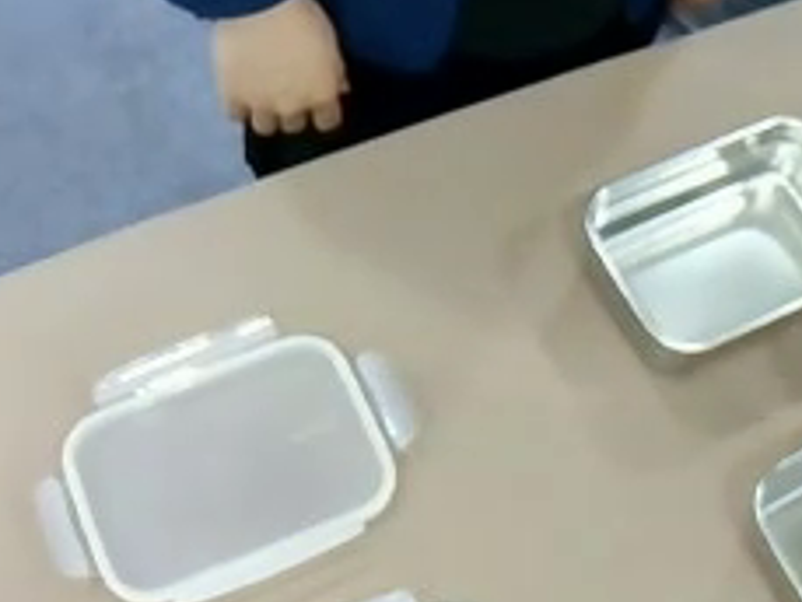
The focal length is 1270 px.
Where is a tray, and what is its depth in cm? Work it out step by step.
Position in the image: (726, 236)
Edges: (696, 148), (777, 318)
Size in the image = sqrt((777 - 696)^2 + (318 - 148)^2) = 188 px
Physical size ≈ 12.7 cm
Depth = focal length * physical size / size in the image = 1270 * 12.7 / 188 = 85.8 cm
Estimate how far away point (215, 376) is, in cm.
77.6
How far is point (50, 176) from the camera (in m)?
1.863
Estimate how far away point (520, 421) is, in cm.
78.5
